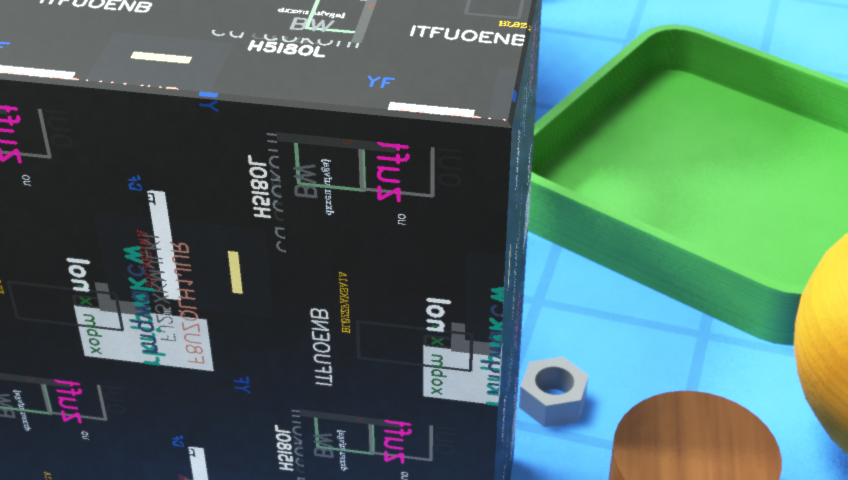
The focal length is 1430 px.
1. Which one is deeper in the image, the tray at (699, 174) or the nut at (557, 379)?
I think the tray.
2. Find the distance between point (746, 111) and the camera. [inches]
Somewhere near 18.6 inches.
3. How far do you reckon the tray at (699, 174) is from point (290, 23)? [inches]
Roughly 8.9 inches.
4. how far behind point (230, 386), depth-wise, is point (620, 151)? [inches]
It's 6.9 inches deeper.
